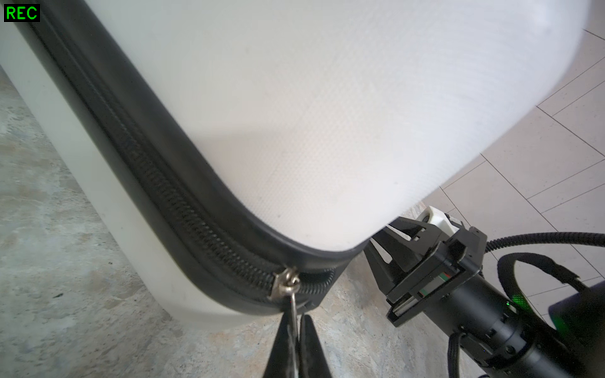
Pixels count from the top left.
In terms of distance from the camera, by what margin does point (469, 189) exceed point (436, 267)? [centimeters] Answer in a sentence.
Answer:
Point (469, 189) sits deeper in the scene than point (436, 267), by 43.8 cm.
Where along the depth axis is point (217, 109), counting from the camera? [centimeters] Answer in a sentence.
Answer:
In this image, the depth of point (217, 109) is roughly 5.8 cm.
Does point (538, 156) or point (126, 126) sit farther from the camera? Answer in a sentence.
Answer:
Comparing how far point (538, 156) and point (126, 126) are from the camera, the farther is point (538, 156).
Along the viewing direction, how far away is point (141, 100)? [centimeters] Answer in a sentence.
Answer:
The depth at point (141, 100) is 6.6 cm.
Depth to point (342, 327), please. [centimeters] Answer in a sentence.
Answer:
The distance between the lens and point (342, 327) is 21.8 cm.
